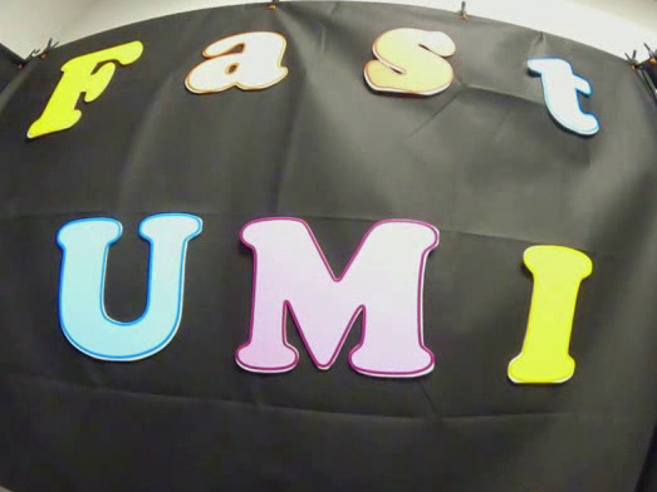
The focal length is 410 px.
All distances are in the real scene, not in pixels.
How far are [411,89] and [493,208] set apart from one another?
35.1cm

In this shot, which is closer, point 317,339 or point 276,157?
point 317,339

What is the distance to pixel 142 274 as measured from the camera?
72.2 centimetres

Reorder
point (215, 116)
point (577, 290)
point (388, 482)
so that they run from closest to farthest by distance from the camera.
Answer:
point (388, 482) → point (577, 290) → point (215, 116)

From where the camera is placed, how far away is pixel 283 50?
33.70 inches

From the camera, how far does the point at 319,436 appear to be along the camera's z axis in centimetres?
65.5

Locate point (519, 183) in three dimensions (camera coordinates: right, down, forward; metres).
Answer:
(0.377, -0.163, 0.777)

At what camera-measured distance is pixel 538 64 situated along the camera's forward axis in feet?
2.824

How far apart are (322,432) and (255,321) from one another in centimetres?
25.4

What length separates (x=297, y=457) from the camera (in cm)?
64.5

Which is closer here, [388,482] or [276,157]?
[388,482]

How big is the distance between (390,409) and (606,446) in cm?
50.6

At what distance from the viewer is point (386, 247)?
736 millimetres

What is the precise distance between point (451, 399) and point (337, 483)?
0.926 ft

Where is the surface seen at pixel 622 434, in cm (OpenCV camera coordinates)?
(63.4, 44.9, 63.4)

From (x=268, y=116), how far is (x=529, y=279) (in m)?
0.641

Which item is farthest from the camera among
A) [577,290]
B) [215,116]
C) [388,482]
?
[215,116]

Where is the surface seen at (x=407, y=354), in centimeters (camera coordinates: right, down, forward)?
(13.7, 21.7, 68.7)

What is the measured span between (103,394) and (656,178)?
1354 millimetres

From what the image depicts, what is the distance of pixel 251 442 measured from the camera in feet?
2.143

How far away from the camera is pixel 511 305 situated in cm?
71.1

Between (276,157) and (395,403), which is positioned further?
(276,157)

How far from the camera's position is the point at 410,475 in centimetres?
62.9
